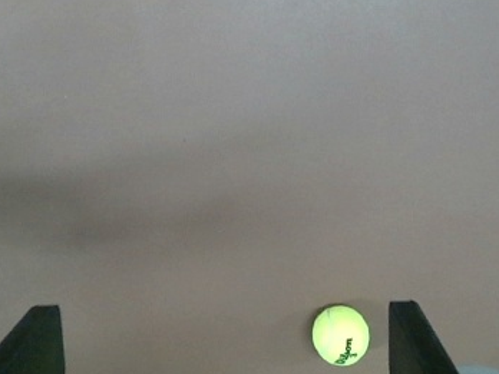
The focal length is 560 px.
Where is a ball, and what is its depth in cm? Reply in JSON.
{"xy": [339, 334], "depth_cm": 64.3}
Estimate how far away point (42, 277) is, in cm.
69.9
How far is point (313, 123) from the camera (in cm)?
66.5
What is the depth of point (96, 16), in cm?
65.3
